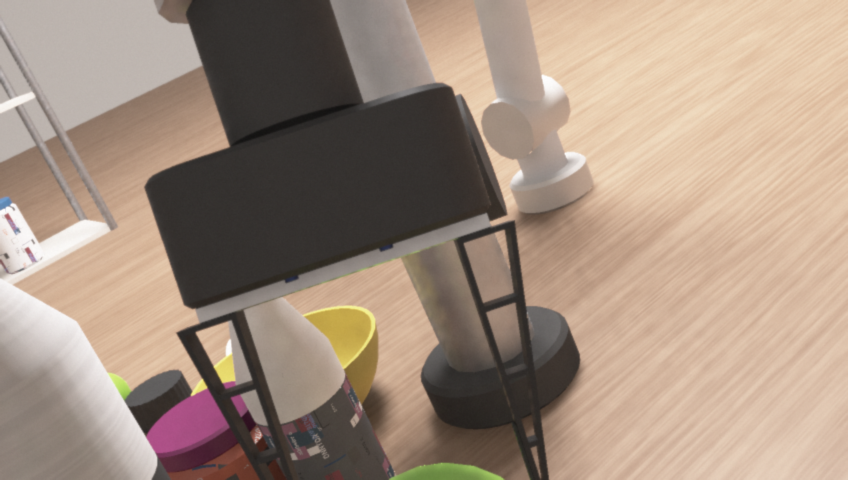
Next, the distance between point <297, 110> and the cap at <157, 397>. In cm, please. Just the number.
62.9
i need the depth for the cap at <157, 397>
In cm, please. Just the number.
87.5
Give me the range from the camera to point <264, 295>. In cm, please. Just the number.
33.2
From the camera's point of view, is the bottle at <309, 398> more than 35 cm away?
yes
Tell which is farther away: point <631, 182> or point <297, 110>.
point <631, 182>
Estimate the camera's range to point <141, 164>. In cm, please. Just the number.
259.7
